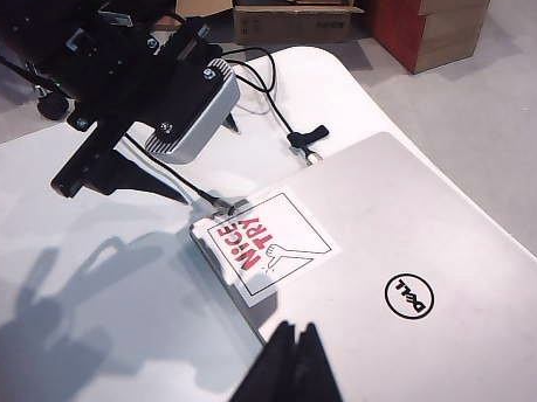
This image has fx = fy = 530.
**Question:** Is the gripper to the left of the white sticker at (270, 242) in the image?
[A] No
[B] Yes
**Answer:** A

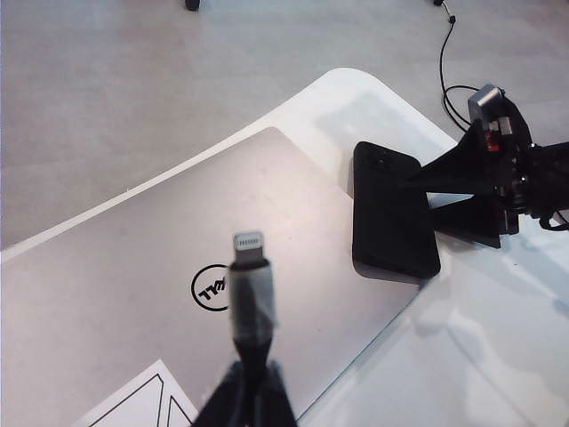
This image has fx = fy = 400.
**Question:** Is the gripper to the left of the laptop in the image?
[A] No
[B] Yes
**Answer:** A

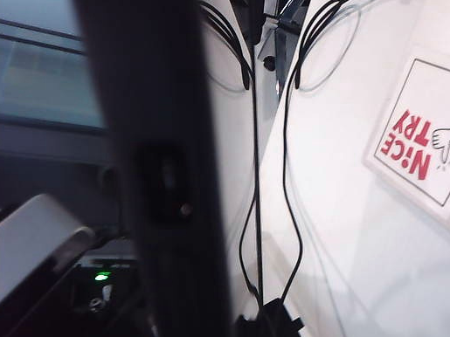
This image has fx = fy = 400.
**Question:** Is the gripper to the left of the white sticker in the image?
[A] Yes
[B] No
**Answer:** A

